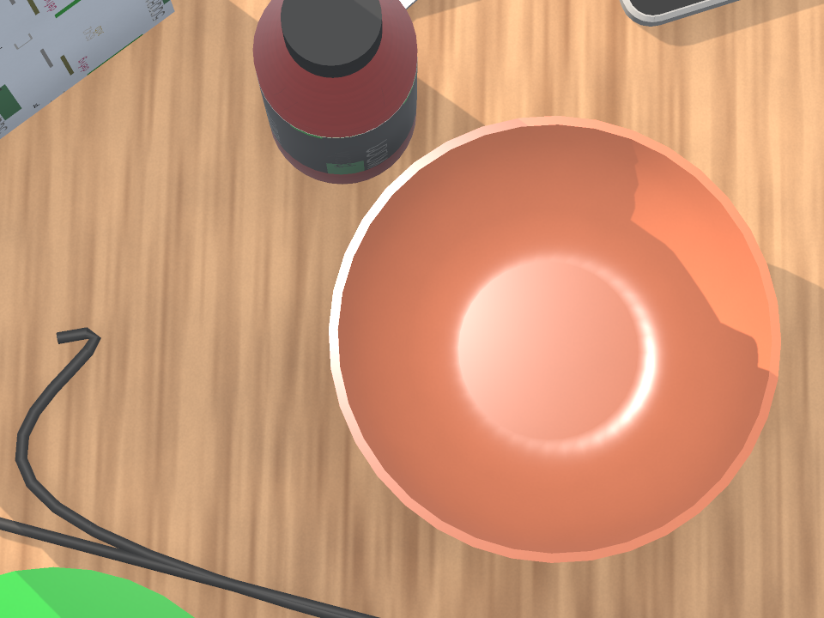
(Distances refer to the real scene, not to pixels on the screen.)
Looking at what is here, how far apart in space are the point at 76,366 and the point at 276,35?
5.64 inches

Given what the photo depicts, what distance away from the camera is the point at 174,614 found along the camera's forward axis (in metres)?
0.580

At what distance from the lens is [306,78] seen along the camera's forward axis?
0.627m

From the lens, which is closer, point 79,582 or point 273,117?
point 79,582

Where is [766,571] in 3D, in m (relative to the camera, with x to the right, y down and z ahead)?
(0.118, 0.088, 0.693)

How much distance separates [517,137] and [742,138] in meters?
0.086

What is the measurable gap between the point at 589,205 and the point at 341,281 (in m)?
0.092

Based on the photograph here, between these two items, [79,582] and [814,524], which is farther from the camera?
[814,524]

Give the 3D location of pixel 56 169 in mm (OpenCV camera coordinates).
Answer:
(-123, -48, 716)

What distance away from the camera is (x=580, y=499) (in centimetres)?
68.5

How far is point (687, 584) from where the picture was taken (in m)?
0.692

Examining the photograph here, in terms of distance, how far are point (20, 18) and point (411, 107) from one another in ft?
0.423

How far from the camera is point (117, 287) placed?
0.709 m

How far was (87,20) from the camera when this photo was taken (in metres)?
0.676

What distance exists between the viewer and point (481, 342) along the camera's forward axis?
70.2cm

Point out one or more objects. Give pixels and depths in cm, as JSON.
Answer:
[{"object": "bottle", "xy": [338, 84], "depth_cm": 62.6}]

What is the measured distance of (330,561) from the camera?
69.3 centimetres

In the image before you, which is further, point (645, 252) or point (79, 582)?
point (645, 252)
